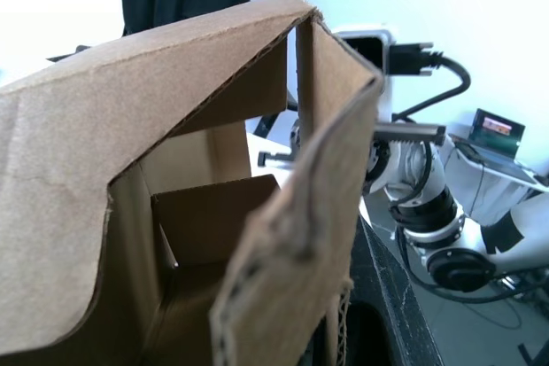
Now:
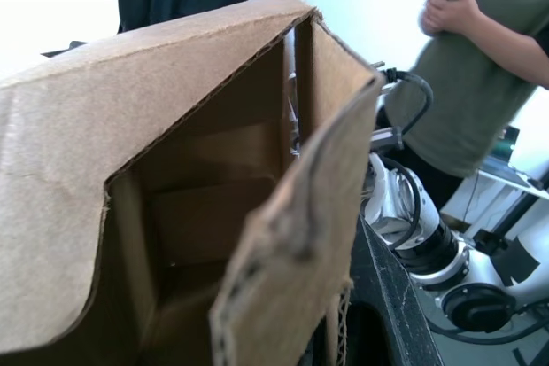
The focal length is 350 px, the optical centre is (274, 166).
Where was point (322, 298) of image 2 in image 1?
on the gripper
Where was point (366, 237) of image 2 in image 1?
on the gripper
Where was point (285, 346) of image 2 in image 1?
on the gripper
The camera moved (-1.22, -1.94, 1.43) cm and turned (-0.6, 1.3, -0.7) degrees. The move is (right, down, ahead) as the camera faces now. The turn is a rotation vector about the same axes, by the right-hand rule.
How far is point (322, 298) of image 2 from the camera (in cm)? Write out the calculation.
In image 1: it moves with the camera, so can't triangulate
Depth ≈ 6.6 cm
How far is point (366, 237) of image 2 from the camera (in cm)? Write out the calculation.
In image 1: it moves with the camera, so can't triangulate
Depth ≈ 7.5 cm
